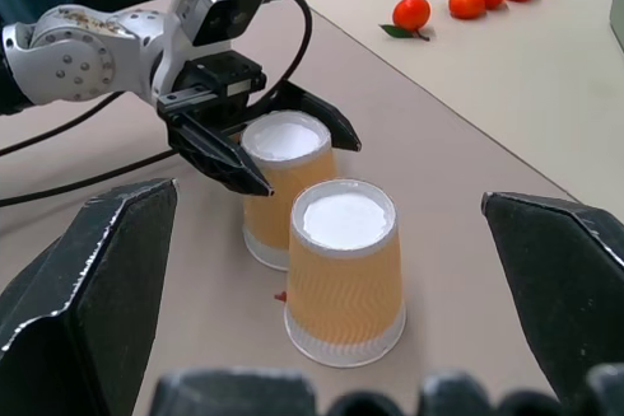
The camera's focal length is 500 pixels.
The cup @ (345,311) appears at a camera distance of 26 centimeters.
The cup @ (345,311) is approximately 6 centimeters in width.
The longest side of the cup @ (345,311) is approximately 10 centimeters.
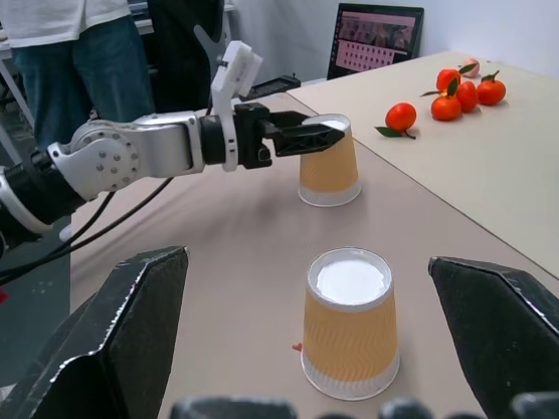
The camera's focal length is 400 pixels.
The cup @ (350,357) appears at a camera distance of 24 centimeters.
